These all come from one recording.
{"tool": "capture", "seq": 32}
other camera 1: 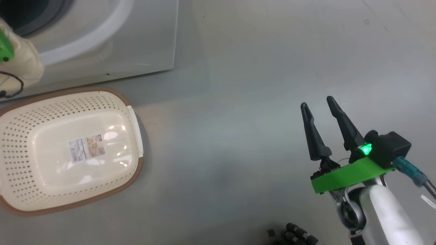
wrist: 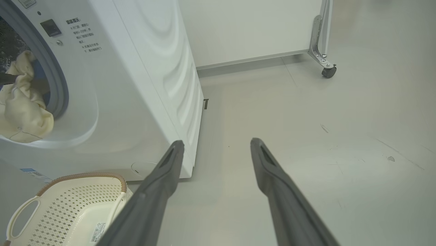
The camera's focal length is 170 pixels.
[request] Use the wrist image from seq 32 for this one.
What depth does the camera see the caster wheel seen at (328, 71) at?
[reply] 80.2 centimetres.
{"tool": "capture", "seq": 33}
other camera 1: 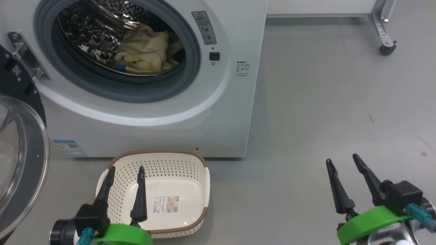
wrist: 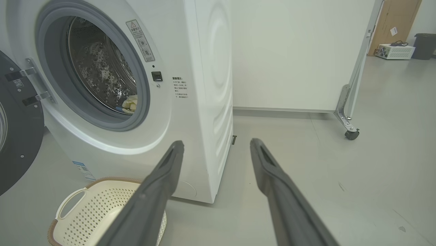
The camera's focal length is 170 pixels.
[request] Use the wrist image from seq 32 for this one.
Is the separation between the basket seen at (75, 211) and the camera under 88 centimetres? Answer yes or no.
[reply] Yes.
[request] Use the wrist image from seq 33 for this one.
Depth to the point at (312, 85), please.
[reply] 95.6 centimetres.
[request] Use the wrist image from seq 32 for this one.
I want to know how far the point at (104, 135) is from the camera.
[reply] 39.3 centimetres.
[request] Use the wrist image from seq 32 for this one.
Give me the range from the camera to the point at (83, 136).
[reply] 41.5 centimetres.
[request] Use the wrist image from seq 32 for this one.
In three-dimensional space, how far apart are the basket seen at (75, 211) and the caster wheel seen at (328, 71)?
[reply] 115.4 centimetres.
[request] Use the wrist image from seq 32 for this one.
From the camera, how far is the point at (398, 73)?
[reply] 74.6 centimetres.
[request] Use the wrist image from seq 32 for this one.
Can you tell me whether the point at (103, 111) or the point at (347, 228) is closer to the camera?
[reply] The point at (103, 111).
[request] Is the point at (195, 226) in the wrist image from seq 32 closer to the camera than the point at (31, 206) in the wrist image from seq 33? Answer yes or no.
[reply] Yes.
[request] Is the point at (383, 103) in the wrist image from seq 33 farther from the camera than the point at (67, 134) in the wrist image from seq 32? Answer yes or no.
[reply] Yes.
